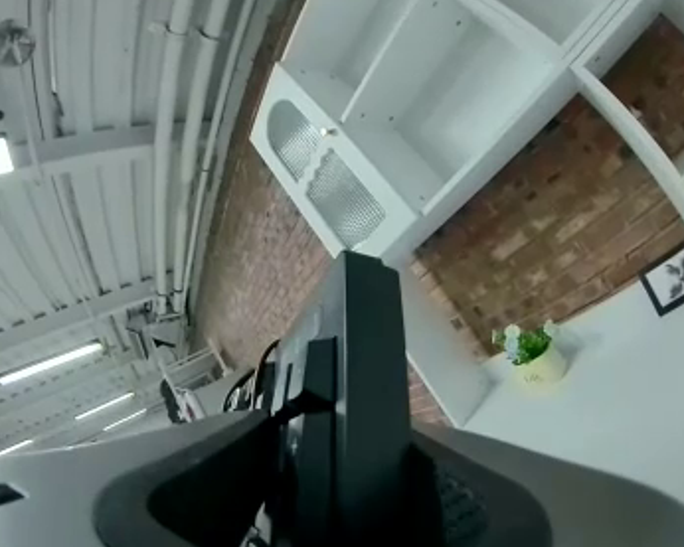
**Question:** Find the distance between the keyboard at pixel column 344, row 492 and the spot at pixel column 536, row 259. (Unit: centimetres)
**Answer:** 89.3

**Question:** From the camera, how far is the keyboard at pixel column 344, row 492 in centimetres?
**Answer:** 7.3

**Question:** How far apart are the spot at pixel column 327, row 259 and the spot at pixel column 360, row 318 in real space, point to point in centimetres?
**Answer:** 131.5

**Question:** Please determine how far apart the spot at pixel column 315, row 486 and the spot at pixel column 287, row 196 are. (Unit: centimetres)
**Answer:** 150.0

**Question:** Can you tell how far the spot at pixel column 360, row 318 is from the camera in centimetres?
**Answer:** 9.9

